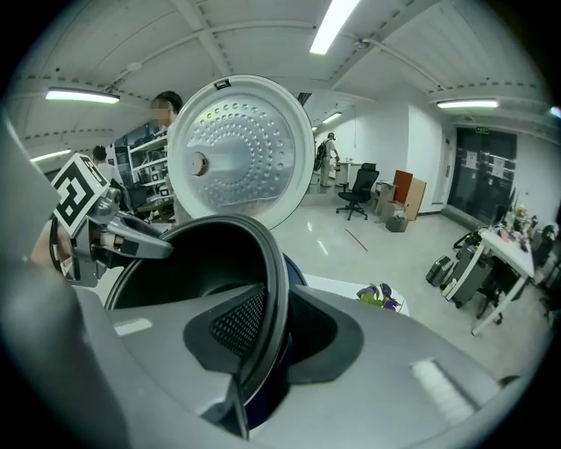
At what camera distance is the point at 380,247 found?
1.587 metres

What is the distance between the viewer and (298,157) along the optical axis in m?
0.176

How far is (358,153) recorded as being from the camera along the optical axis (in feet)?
10.645

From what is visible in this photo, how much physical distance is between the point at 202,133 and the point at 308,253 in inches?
66.28

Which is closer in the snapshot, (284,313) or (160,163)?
(284,313)

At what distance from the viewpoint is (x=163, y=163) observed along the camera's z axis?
2.307m

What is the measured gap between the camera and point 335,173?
12.793 feet

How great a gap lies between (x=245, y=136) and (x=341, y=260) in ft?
5.463

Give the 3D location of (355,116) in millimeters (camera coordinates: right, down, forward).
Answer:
(2250, -3026, 2927)

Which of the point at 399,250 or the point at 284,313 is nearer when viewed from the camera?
the point at 284,313

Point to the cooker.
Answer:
(294,273)

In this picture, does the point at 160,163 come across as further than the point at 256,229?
Yes

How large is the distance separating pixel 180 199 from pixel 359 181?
300.0 centimetres

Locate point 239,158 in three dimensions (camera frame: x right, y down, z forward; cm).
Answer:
(-6.1, -10.0, 19.7)

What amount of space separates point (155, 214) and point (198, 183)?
3306 millimetres

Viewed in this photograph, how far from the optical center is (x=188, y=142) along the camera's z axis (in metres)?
0.196

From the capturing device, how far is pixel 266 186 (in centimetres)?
20.7

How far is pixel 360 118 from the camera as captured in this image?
2768 millimetres
